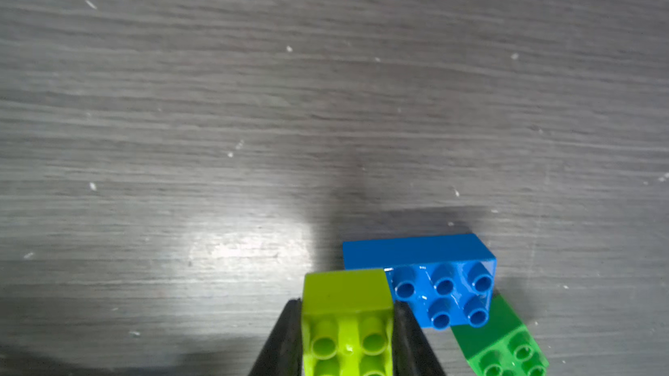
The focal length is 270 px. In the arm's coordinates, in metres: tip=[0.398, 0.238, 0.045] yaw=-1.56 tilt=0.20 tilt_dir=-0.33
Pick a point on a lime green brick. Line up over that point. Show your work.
Lime green brick: pixel (347, 338)
Spot straight below the gripper: (358, 314)
Gap right in the image ≈ -0.004 m
Gap up in the image ≈ -0.001 m
Image right, in the arm's axes = (cos(yaw), sin(yaw)) = (cos(-1.56), sin(-1.56)) = (0.011, -1.000)
Image up, in the arm's axes = (-sin(yaw), cos(yaw)) = (1.000, 0.011)
Move = gap right × image right + gap up × image up = -0.004 × (0.011, -1.000) + (-0.001) × (1.000, 0.011) = (-0.001, 0.004) m
Goal = tip + move = (0.398, 0.238) + (-0.001, 0.004) = (0.397, 0.242) m
Distance to move = √((-0.001)² + 0.004²) = 0.004 m
Lined up before moving (within 0.02 m)? 0.004 < 0.02, so yes
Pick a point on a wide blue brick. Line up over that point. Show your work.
Wide blue brick: pixel (440, 283)
Spot straight below the gripper: (358, 314)
Gap right in the image ≈ 0.035 m
Gap up in the image ≈ -0.001 m
Image right, in the arm's axes = (cos(yaw), sin(yaw)) = (cos(-1.56), sin(-1.56)) = (0.011, -1.000)
Image up, in the arm's axes = (-sin(yaw), cos(yaw)) = (1.000, 0.011)
Move = gap right × image right + gap up × image up = 0.035 × (0.011, -1.000) + (-0.001) × (1.000, 0.011) = (-0.001, -0.035) m
Goal = tip + move = (0.398, 0.238) + (-0.001, -0.035) = (0.397, 0.203) m
Distance to move = √((-0.001)² + (-0.035)²) = 0.035 m
Lined up before moving (within 0.02 m)? 0.035 ≥ 0.02, so no
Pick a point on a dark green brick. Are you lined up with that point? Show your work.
Dark green brick: pixel (500, 356)
Spot straight below the gripper: (358, 314)
Gap right in the image ≈ 0.069 m
Gap up in the image ≈ -0.042 m
Image right, in the arm's axes = (cos(yaw), sin(yaw)) = (cos(-1.56), sin(-1.56)) = (0.011, -1.000)
Image up, in the arm's axes = (-sin(yaw), cos(yaw)) = (1.000, 0.011)
Move = gap right × image right + gap up × image up = 0.069 × (0.011, -1.000) + (-0.042) × (1.000, 0.011) = (-0.041, -0.069) m
Goal = tip + move = (0.398, 0.238) + (-0.041, -0.069) = (0.357, 0.169) m
Distance to move = √((-0.041)² + (-0.069)²) = 0.080 m
Lined up (within 0.02 m)? 0.080 ≥ 0.02, so no
